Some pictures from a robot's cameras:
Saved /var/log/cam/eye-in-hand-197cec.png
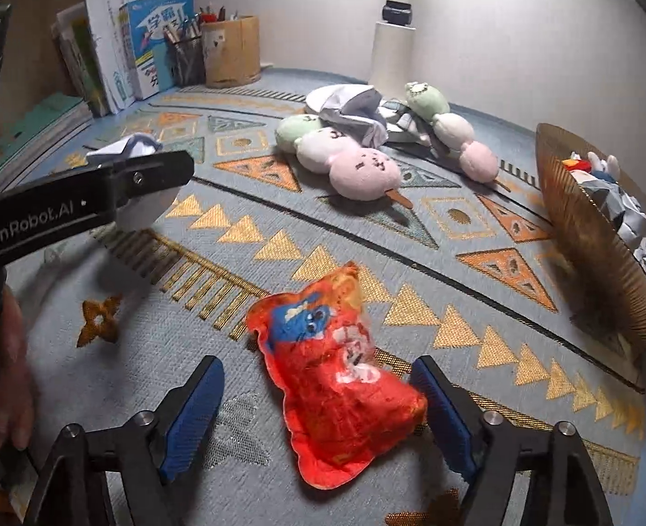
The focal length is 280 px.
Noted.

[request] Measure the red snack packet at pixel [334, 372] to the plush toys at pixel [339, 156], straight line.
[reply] Around 13.8 centimetres
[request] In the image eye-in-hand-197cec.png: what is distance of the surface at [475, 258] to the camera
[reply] Around 16.5 centimetres
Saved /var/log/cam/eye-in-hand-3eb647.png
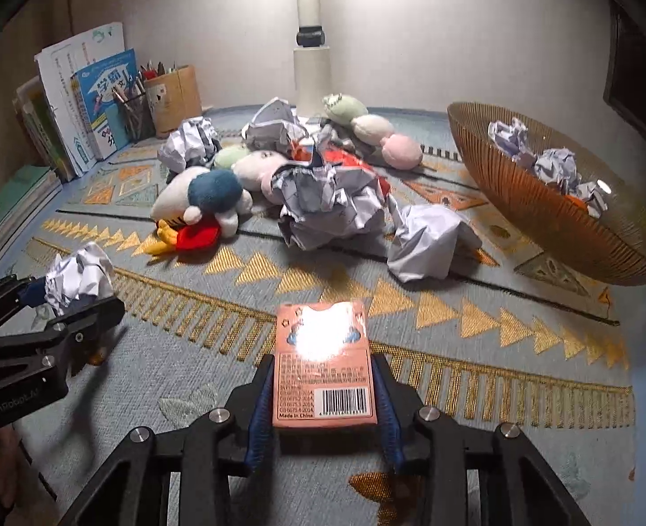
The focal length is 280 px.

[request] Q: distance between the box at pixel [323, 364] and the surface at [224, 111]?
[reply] Around 48.9 centimetres
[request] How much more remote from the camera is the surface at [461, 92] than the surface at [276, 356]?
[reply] Around 19.0 centimetres
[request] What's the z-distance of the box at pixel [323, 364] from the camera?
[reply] Around 10.3 centimetres
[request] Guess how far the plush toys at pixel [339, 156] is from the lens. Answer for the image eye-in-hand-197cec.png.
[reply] Around 17.7 centimetres
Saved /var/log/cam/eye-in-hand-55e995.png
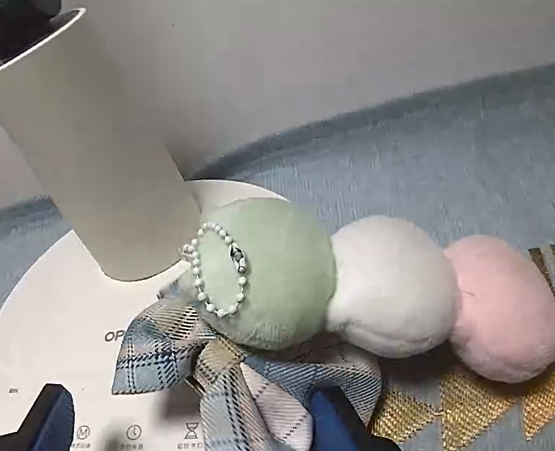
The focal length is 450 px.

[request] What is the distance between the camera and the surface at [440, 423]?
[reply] Around 12.3 centimetres
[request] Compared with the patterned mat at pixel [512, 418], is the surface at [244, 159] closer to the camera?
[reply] Nope
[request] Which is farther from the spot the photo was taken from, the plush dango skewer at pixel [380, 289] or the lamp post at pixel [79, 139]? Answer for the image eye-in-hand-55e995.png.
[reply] The lamp post
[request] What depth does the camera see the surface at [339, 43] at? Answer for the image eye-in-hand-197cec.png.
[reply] Around 32.6 centimetres
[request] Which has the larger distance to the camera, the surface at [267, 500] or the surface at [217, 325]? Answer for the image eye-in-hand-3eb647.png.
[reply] The surface at [217, 325]
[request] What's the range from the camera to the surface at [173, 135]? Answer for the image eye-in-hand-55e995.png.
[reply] Around 22.1 centimetres
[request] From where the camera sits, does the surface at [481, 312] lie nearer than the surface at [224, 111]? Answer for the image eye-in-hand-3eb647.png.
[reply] Yep
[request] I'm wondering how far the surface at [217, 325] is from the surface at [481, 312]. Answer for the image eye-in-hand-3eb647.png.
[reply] Around 15.3 centimetres
